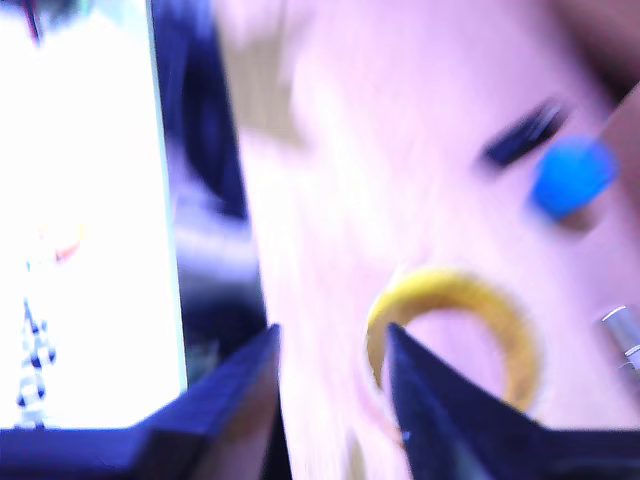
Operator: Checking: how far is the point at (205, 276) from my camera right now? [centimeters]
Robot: 26.6 cm from the camera.
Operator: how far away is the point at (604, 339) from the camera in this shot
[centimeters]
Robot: I'd estimate 24.9 cm.
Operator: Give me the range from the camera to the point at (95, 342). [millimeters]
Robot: Looks like 248 mm.
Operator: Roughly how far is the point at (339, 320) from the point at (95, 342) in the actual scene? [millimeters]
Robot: I'd say 133 mm.
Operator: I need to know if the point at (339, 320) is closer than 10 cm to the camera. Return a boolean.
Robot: false
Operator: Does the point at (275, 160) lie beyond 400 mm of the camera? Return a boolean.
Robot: false
